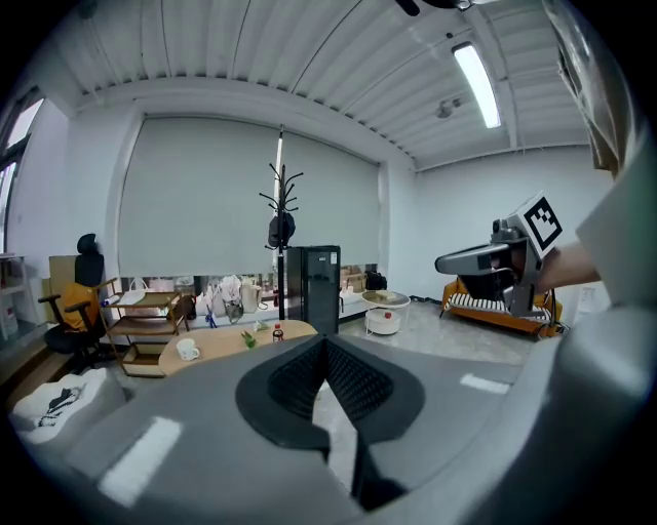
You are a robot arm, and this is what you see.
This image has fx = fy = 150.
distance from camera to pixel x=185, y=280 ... 4.2 feet.
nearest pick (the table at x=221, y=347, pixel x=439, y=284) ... The table at x=221, y=347.
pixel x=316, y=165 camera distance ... 6.2 feet.
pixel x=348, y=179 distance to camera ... 7.2 feet.
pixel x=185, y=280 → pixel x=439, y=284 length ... 12.9 feet.
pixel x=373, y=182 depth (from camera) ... 8.1 feet.
